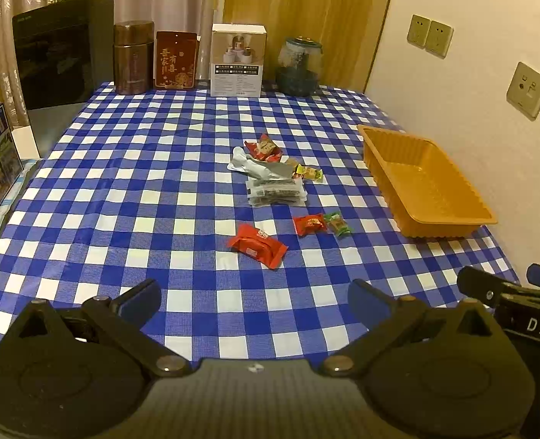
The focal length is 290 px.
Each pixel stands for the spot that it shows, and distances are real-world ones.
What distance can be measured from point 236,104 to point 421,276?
0.56 meters

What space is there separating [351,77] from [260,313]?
0.84m

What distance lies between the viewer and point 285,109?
2.212ft

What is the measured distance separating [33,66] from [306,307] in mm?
1091

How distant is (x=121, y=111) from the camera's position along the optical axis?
56.5cm

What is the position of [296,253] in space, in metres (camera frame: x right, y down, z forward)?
(0.034, 0.043, 0.364)

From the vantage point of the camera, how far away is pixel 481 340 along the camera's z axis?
6.0cm

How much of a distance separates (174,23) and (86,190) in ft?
4.52

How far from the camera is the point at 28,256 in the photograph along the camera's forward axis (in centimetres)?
27.2

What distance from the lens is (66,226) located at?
0.32 m

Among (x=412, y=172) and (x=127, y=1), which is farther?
(x=127, y=1)

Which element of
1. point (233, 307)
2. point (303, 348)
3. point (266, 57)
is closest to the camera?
point (303, 348)

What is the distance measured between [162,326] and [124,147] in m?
0.36

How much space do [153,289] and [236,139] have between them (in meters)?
0.47

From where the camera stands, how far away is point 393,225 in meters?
0.43

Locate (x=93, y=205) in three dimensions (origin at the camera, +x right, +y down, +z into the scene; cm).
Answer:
(-25.4, -1.9, 35.9)

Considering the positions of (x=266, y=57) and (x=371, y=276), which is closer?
(x=371, y=276)

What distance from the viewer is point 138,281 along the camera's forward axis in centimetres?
29.4

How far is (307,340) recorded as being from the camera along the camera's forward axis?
0.923 ft

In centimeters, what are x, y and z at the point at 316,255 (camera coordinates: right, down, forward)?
(6.1, 4.7, 36.6)

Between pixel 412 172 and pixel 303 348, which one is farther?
pixel 412 172

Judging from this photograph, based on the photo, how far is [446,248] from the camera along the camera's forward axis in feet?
1.34

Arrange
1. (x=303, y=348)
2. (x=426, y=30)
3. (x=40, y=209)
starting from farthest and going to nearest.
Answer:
(x=426, y=30) > (x=40, y=209) > (x=303, y=348)
